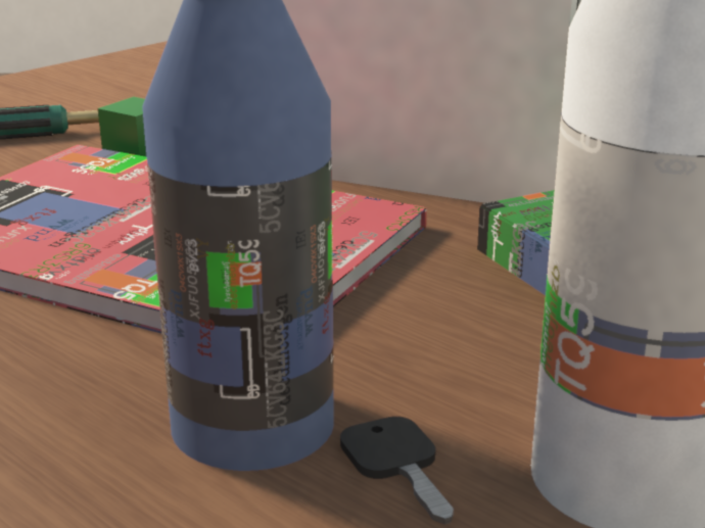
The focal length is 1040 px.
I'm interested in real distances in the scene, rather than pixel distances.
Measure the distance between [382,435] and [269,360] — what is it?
0.052 m

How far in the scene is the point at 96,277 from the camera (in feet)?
1.416

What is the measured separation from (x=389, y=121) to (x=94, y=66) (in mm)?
349

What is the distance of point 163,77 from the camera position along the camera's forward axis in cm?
29.0

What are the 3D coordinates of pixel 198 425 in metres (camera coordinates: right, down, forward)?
(-0.048, 0.051, 0.325)

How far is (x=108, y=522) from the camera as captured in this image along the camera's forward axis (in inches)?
11.96

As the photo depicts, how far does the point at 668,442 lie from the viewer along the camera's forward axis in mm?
284

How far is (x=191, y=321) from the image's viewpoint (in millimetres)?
309

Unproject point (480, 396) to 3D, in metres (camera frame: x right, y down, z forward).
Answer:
(0.045, 0.047, 0.367)

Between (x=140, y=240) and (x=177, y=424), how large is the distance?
0.152 meters

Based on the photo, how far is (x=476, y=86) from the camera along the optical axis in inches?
20.32

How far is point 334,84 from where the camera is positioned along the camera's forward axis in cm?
54.7

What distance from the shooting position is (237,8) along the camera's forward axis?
28.1cm

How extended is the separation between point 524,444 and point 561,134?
11.2 cm
